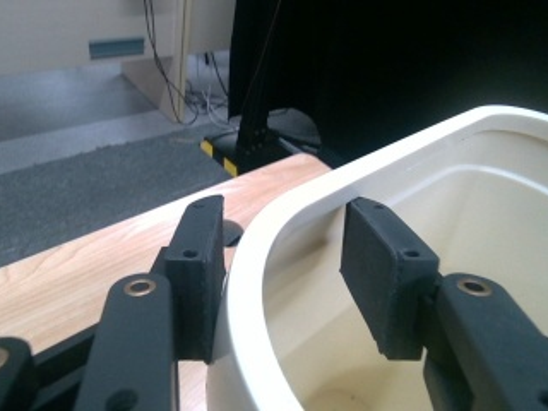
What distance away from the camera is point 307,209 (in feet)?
0.305

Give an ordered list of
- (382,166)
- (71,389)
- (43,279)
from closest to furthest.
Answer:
(71,389), (382,166), (43,279)

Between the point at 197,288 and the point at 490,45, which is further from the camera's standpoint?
the point at 490,45

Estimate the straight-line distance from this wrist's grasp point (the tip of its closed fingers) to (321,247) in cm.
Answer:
1.5

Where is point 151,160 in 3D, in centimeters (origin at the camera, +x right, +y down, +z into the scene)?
(-50.3, -18.6, 149.0)

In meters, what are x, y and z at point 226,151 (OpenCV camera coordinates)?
(-0.207, -0.234, 1.604)

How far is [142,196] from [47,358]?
1353 millimetres

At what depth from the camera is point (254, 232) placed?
0.083 meters

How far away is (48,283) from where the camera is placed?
1.228 ft

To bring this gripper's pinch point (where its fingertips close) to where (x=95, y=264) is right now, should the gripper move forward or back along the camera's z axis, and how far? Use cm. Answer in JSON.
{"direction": "forward", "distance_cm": 29.1}

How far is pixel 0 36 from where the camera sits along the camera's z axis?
3.525ft

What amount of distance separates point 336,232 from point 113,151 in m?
1.535

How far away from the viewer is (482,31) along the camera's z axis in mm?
1054

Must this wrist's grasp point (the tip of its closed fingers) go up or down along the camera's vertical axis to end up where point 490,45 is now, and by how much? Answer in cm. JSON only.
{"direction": "up", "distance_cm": 44.5}

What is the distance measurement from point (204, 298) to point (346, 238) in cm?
4.5

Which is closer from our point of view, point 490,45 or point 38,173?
point 490,45

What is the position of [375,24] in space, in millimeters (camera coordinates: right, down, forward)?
(337, -602, 1258)

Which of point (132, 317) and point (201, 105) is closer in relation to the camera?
point (132, 317)

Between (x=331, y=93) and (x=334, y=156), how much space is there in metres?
0.262

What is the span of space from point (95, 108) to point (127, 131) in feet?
0.758

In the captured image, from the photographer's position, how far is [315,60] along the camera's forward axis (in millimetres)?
1497

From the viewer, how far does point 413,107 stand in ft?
4.178

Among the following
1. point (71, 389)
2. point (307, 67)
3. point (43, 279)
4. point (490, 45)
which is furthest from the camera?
point (307, 67)

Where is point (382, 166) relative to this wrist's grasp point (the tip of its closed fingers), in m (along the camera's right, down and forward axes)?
(0.032, -0.019, 0.003)

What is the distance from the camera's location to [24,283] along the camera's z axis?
0.368 metres

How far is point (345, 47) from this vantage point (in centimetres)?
136.8

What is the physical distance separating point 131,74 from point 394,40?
1.307m
